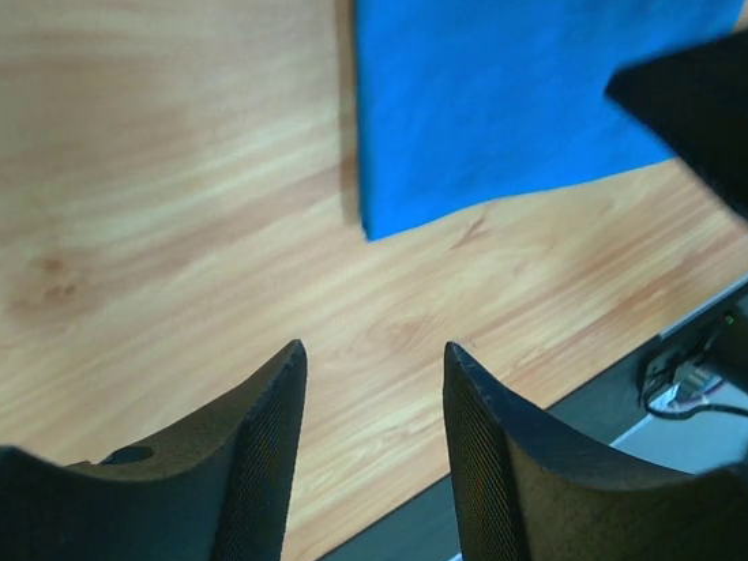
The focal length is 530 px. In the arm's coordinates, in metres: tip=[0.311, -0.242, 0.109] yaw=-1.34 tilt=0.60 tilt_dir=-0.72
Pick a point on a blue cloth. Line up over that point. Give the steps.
Blue cloth: pixel (491, 53)
Spot straight below the gripper: (260, 230)
Gap right in the picture ≈ 0.100 m
Gap up in the picture ≈ 0.066 m
Picture right, in the arm's axes = (cos(yaw), sin(yaw)) = (cos(-1.34), sin(-1.34)) = (0.229, -0.973)
Picture up, in the arm's axes = (-sin(yaw), cos(yaw)) = (0.973, 0.229)
Move = gap right * picture right + gap up * picture up = 0.100 * (0.229, -0.973) + 0.066 * (0.973, 0.229) = (0.087, -0.082) m
Goal = tip + move = (0.311, -0.242) + (0.087, -0.082) = (0.398, -0.324) m
Distance to move = sqrt(0.087^2 + (-0.082)^2) = 0.120 m
Lined up already (within 0.02 m)? 0.120 >= 0.02, so no
